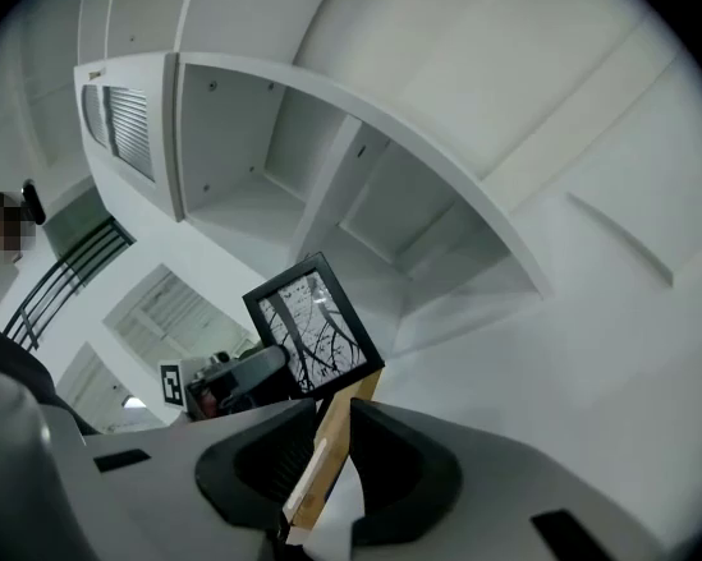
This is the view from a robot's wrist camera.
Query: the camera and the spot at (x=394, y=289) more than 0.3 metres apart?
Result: Yes.
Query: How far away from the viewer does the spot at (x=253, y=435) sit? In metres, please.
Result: 0.051
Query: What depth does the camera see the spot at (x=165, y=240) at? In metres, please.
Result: 0.962
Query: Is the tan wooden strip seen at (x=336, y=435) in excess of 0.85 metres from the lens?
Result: No.
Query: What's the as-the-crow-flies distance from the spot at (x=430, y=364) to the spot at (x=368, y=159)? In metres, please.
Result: 0.309
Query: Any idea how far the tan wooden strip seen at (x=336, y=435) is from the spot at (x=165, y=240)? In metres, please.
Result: 1.494
